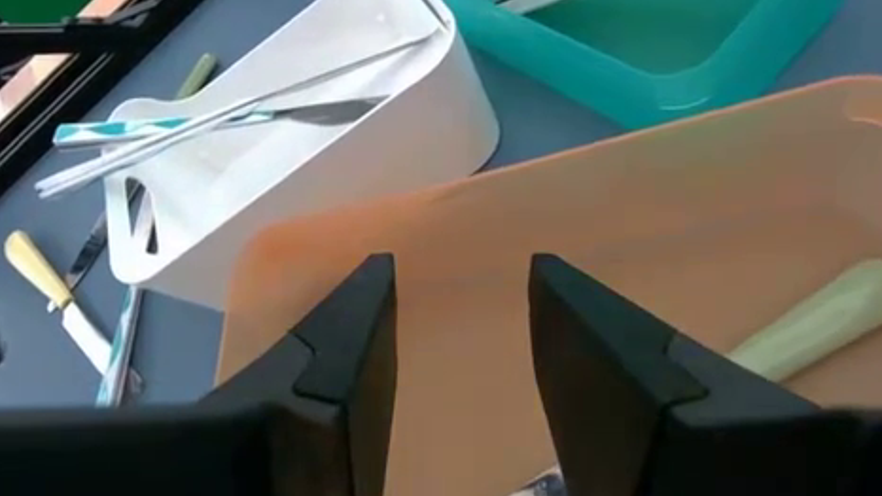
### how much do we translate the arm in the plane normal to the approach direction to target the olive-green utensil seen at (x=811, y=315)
0.129 metres to the right; 0.064 metres down.

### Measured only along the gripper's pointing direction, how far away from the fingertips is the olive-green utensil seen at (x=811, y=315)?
Approx. 0.086 metres.

